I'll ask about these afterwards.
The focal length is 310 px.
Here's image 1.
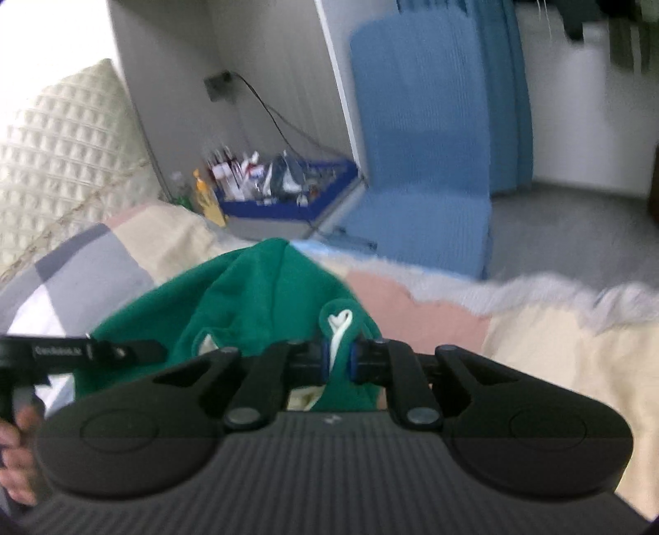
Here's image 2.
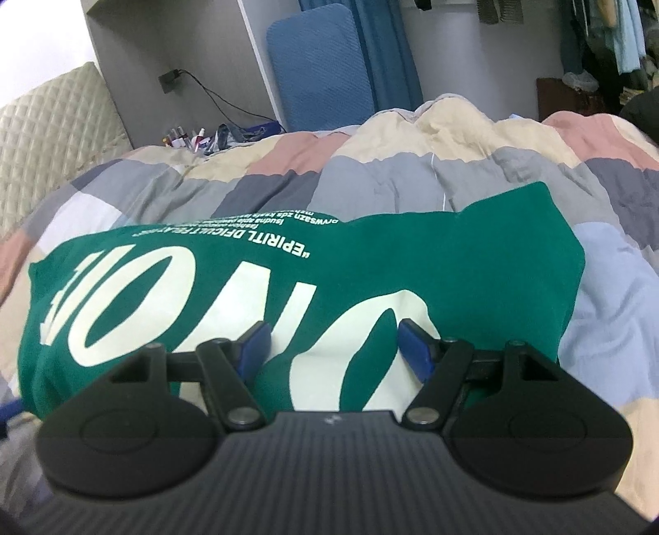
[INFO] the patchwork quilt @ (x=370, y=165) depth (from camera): 444 mm
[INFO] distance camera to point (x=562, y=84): 1283 mm
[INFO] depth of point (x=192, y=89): 1205 mm
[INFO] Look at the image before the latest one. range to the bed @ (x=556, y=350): 200 mm
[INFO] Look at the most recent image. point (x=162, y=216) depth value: 520 mm
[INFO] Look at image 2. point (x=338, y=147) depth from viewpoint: 562 mm
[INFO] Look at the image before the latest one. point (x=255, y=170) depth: 1055 mm
